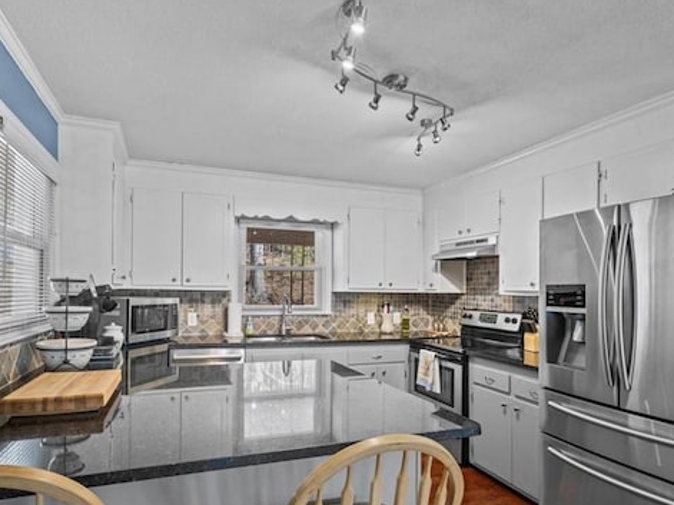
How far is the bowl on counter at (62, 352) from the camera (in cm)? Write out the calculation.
Edge pixels: (35, 347), (97, 346)
Real size ≈ 24.6 cm
Size in pixels = √((97 - 35)² + (347 - 346)²) = 62 px
Focal length ≈ 450 px
Depth = focal length · real size / size in pixels = 450 · 24.6 / 62 = 178.5 cm
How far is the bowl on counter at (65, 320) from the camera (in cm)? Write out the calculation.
Edge pixels: (44, 310), (92, 311)
Real size ≈ 20.4 cm
Size in pixels = √((92 - 44)² + (311 - 310)²) = 48 px
Depth = focal length · real size / size in pixels = 450 · 20.4 / 48 = 191.2 cm
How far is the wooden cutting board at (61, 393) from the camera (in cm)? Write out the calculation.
Edge pixels: (0, 399), (117, 391)
Real size ≈ 36.7 cm
Size in pixels = √((117 - 0)² + (399 - 391)²) = 117 px
Depth = focal length · real size / size in pixels = 450 · 36.7 / 117 = 141.2 cm
